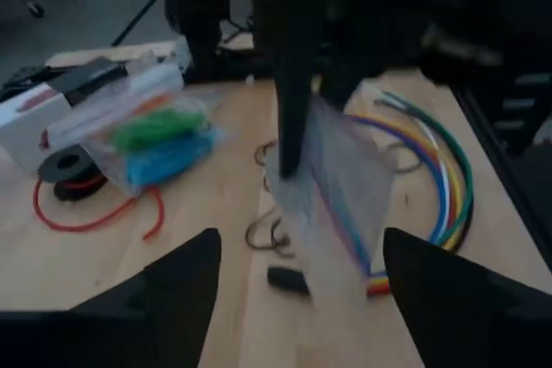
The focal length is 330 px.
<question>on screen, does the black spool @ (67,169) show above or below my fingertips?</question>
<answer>above</answer>
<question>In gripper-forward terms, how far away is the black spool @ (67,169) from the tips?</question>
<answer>263 mm</answer>
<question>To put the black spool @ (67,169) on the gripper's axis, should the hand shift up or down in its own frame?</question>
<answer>down</answer>
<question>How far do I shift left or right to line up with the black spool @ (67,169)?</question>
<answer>250 mm left</answer>
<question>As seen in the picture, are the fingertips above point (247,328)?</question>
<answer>yes</answer>
